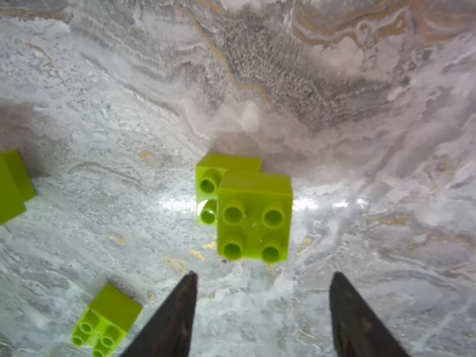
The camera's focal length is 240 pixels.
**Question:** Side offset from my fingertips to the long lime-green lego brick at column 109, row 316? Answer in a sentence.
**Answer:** The sideways correction needed to align the end effector with the long lime-green lego brick at column 109, row 316 is 10.2 cm to the left.

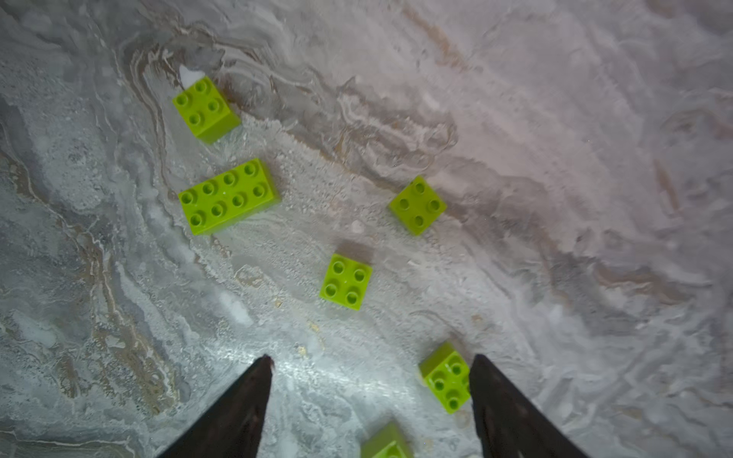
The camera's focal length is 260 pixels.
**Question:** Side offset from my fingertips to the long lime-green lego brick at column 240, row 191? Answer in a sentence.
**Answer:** The sideways correction needed to align the end effector with the long lime-green lego brick at column 240, row 191 is 9.5 cm to the left.

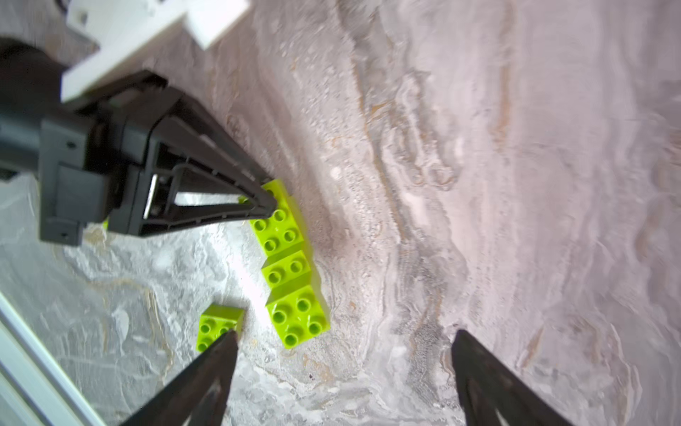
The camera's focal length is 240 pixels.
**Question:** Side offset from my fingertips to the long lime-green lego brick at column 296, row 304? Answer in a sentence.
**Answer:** The sideways correction needed to align the end effector with the long lime-green lego brick at column 296, row 304 is 2.8 cm to the left.

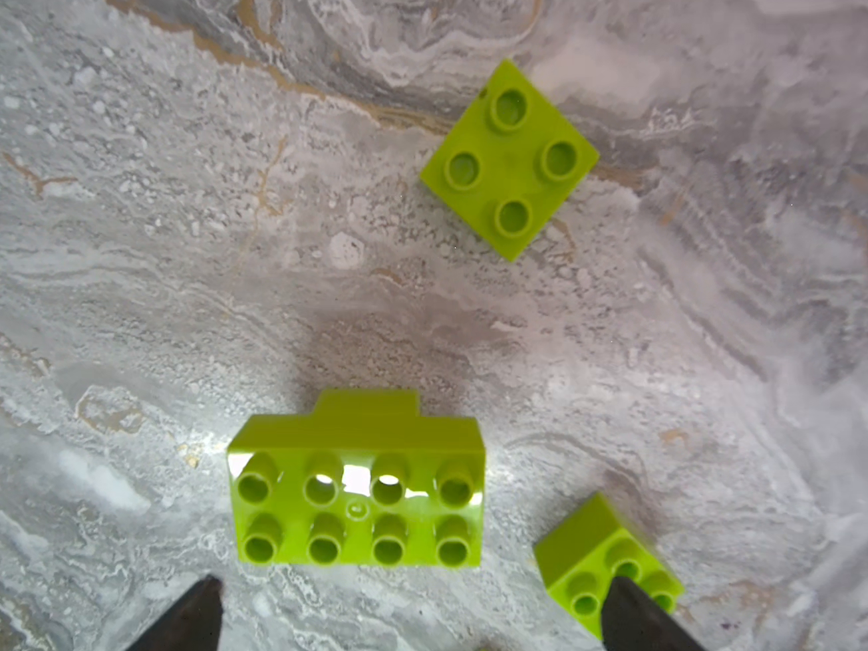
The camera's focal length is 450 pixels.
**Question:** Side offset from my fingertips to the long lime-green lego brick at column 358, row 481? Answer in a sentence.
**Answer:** The sideways correction needed to align the end effector with the long lime-green lego brick at column 358, row 481 is 1.2 cm to the left.

